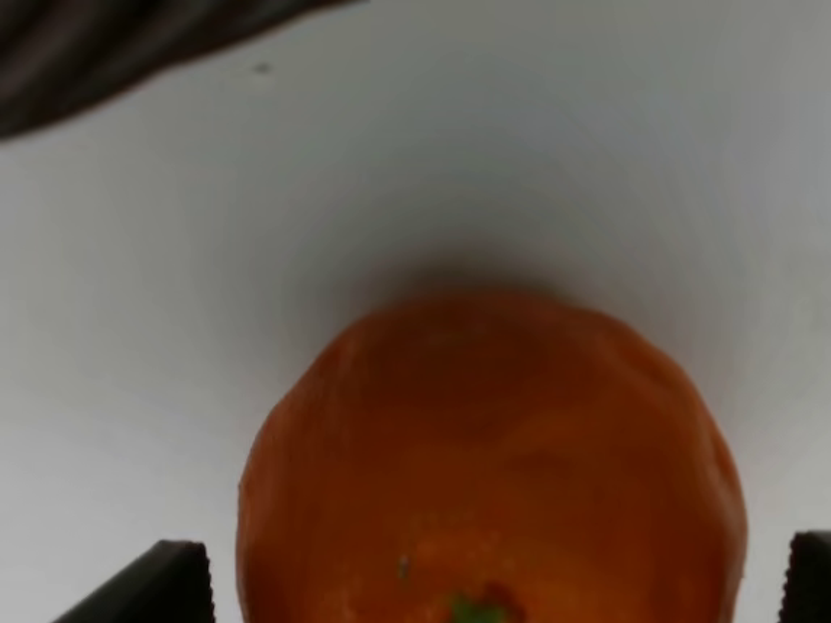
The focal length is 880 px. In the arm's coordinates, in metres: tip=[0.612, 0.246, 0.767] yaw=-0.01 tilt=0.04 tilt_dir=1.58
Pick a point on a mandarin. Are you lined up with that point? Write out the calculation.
Mandarin: pixel (492, 497)
Going straight down, the gripper lands at: (493, 567)
Offset right in the image: about -0.001 m
Offset up in the image: about 0.018 m
Image right, in the arm's axes = (cos(yaw), sin(yaw)) = (cos(-0.01), sin(-0.01)) = (1.000, -0.010)
Image up, in the arm's axes = (-sin(yaw), cos(yaw)) = (0.010, 1.000)
Move = offset right * image right + offset up * image up = -0.001 * (1.000, -0.010) + 0.018 * (0.010, 1.000) = (-0.001, 0.018) m
Target = tip + move = (0.612, 0.246) + (-0.001, 0.018) = (0.611, 0.264) m
Length of the move = sqrt((-0.001)^2 + 0.018^2) = 0.018 m
Lined up (within 0.02 m)? 0.018 < 0.02, so yes
